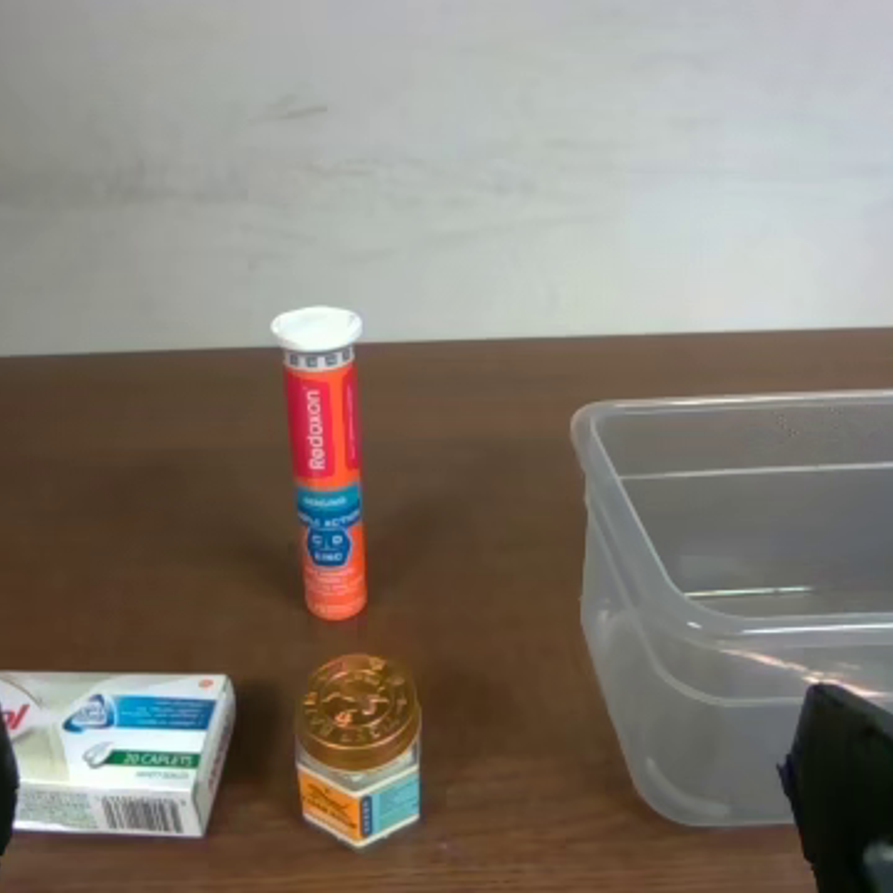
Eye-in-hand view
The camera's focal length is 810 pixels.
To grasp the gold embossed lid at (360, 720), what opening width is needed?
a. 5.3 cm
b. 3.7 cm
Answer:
b
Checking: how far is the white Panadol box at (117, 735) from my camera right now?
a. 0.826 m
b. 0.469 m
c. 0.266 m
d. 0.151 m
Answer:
c
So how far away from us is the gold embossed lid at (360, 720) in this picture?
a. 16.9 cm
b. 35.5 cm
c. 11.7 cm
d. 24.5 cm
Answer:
d
